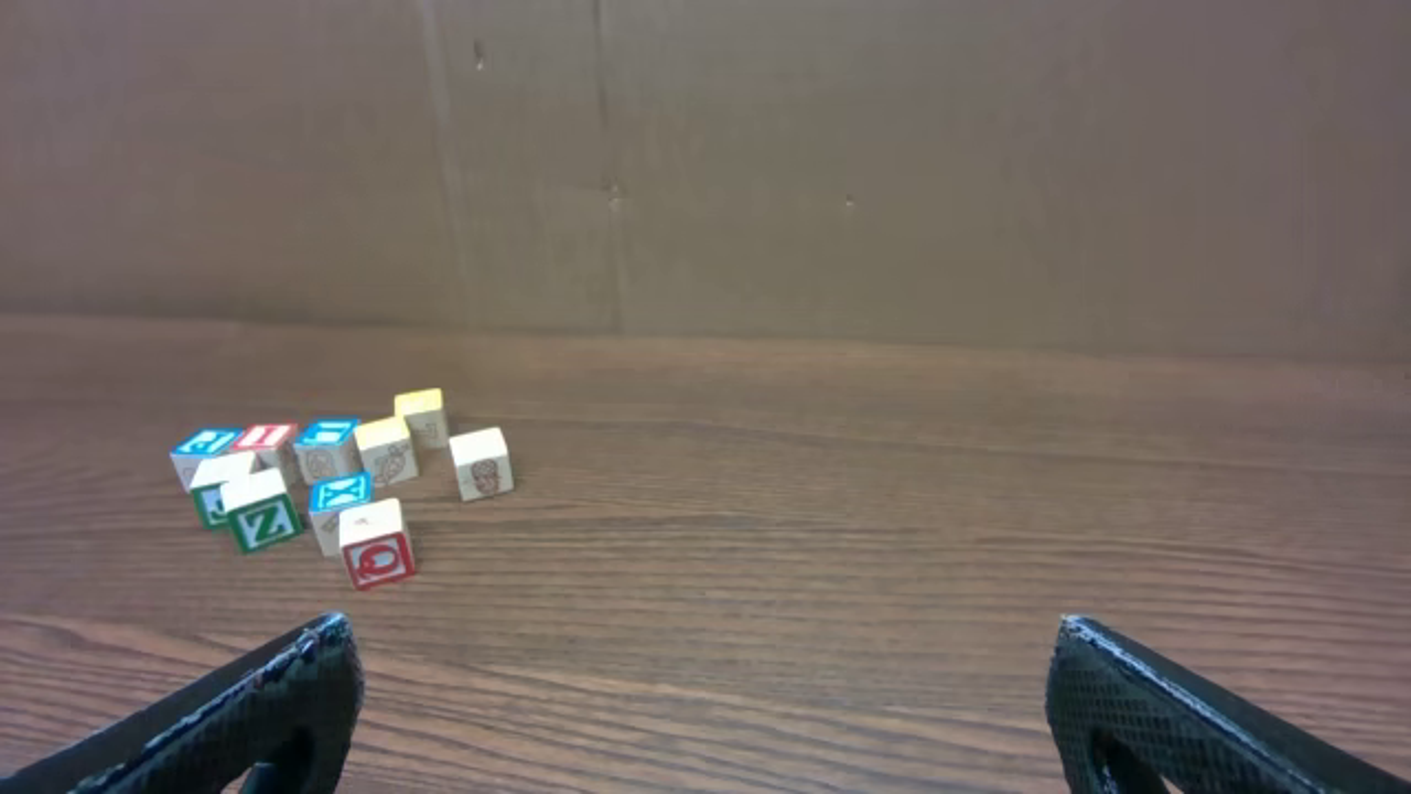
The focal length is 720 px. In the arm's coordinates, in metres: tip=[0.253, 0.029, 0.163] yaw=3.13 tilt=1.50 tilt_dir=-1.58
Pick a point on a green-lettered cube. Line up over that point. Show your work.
Green-lettered cube: pixel (261, 517)
Where the gripper would land: below the image
Gap right in the image ≈ -0.245 m
Gap up in the image ≈ 0.238 m
Image right, in the arm's axes = (cos(yaw), sin(yaw)) = (cos(3.13), sin(3.13)) = (-1.000, 0.012)
Image up, in the arm's axes = (-sin(yaw), cos(yaw)) = (-0.012, -1.000)
Move = gap right × image right + gap up × image up = -0.245 × (-1.000, 0.012) + 0.238 × (-0.012, -1.000) = (0.242, -0.241) m
Target = tip + move = (0.253, 0.029) + (0.242, -0.241) = (0.495, -0.212) m
Distance to move = √(0.242² + (-0.241)²) = 0.342 m
Lined up to begin with (within 0.02 m)? 0.342 ≥ 0.02, so no
